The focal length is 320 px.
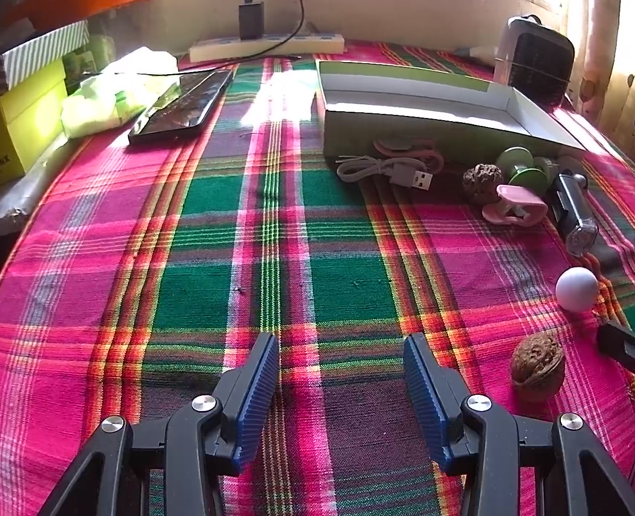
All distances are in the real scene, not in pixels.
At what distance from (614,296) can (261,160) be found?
264 millimetres

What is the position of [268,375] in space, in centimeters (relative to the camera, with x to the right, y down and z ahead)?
(-1.7, 4.0, 10.4)

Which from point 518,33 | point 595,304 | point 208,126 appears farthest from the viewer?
point 518,33

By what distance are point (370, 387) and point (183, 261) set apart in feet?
0.36

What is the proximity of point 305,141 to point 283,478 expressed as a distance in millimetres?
219

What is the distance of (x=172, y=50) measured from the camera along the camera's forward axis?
50.1 cm

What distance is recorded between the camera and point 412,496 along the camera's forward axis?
0.09 metres

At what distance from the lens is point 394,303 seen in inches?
5.68

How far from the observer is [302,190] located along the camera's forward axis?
0.20 m

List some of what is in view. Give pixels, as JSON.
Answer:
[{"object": "USB cable", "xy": [384, 168]}]

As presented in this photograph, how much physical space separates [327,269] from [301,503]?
0.10 m

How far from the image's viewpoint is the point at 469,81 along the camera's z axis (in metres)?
0.30

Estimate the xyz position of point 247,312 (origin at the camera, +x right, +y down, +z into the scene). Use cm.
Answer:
(-3.1, 2.4, 14.0)

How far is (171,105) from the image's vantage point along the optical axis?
276mm

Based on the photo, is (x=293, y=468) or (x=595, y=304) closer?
(x=293, y=468)

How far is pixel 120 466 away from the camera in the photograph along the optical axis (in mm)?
51

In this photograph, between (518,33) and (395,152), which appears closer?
(395,152)

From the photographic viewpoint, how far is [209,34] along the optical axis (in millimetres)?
493
